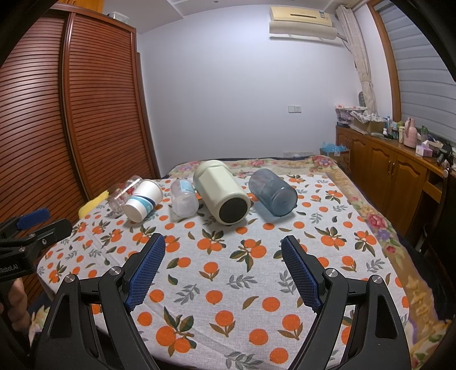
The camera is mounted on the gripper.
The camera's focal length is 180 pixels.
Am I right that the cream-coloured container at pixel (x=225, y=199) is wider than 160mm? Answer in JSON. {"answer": false}
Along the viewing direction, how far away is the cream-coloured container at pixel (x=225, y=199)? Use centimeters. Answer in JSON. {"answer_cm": 28.4}
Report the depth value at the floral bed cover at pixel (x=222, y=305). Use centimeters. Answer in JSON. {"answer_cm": 17.5}
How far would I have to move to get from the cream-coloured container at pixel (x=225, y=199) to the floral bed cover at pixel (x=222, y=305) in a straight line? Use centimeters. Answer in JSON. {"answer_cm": 16.3}
